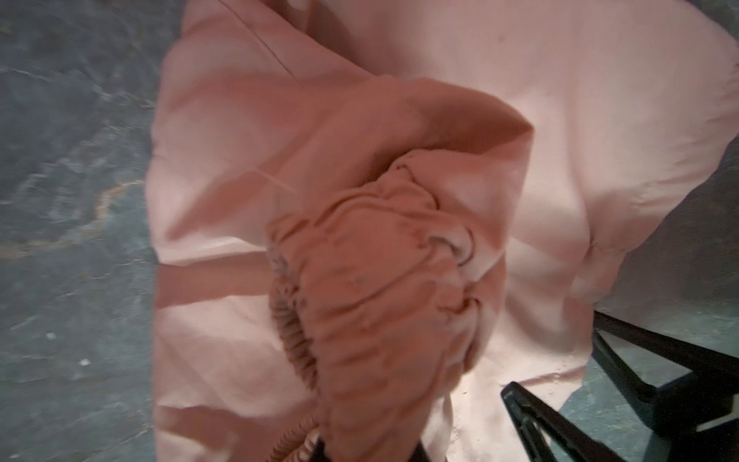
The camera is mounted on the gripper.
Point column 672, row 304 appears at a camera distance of 19.7 cm.
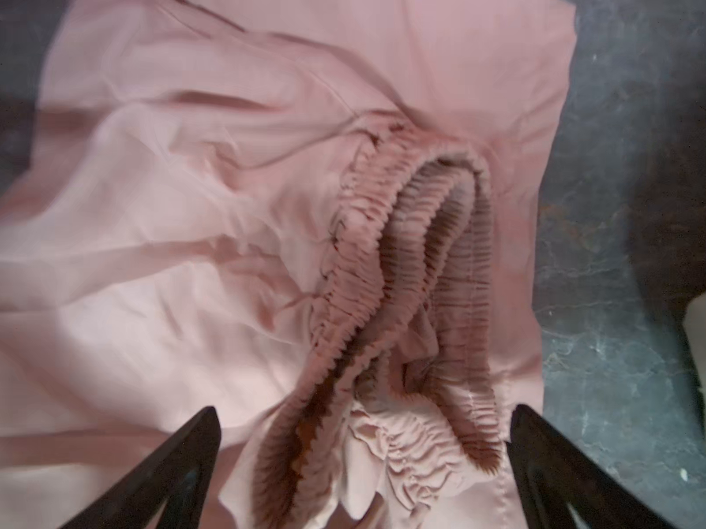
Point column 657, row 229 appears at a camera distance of 17.8 cm.
